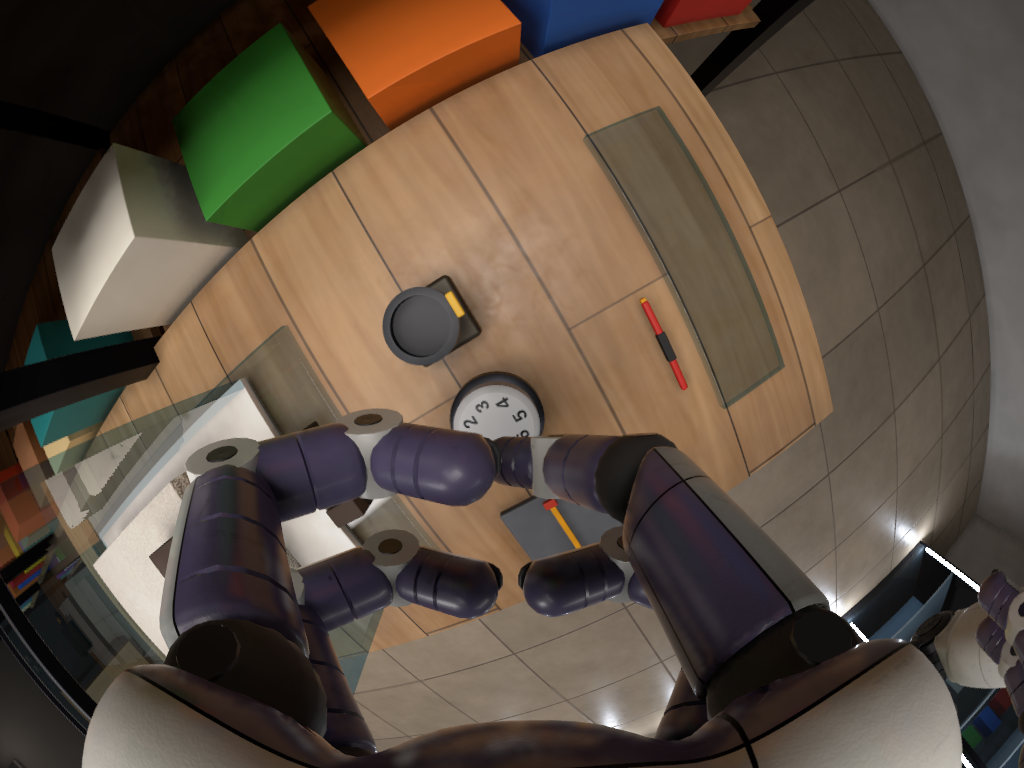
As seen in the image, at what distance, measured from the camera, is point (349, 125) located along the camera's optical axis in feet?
1.237

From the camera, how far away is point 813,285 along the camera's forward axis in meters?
1.285

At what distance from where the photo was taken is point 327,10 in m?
0.290

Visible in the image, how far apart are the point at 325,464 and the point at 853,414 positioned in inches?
86.85

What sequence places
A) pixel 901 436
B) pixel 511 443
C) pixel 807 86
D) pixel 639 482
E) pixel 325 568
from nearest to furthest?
1. pixel 639 482
2. pixel 325 568
3. pixel 511 443
4. pixel 807 86
5. pixel 901 436

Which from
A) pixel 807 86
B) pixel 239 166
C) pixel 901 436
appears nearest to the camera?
pixel 239 166

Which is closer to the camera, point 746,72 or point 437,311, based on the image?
point 437,311

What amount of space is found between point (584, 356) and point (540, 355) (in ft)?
0.179

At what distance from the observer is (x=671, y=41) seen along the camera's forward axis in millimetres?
429

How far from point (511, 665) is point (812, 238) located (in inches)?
99.31

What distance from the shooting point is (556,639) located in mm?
1642

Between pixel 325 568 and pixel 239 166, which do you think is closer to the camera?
pixel 325 568

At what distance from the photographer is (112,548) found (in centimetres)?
39.1

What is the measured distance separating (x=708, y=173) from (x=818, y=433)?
1644mm

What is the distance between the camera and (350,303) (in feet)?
1.487

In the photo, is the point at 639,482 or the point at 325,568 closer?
the point at 639,482

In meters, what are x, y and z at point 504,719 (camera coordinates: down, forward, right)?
(2.136, 1.828, -0.048)

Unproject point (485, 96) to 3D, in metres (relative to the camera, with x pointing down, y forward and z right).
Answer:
(-0.364, 0.398, -0.034)

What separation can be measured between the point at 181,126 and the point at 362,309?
38.5cm

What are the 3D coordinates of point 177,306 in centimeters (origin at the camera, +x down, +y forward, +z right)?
(-12.1, 43.9, -52.1)

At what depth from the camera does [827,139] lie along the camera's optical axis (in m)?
1.129

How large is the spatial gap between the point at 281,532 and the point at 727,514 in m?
0.110

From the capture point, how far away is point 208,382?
471mm
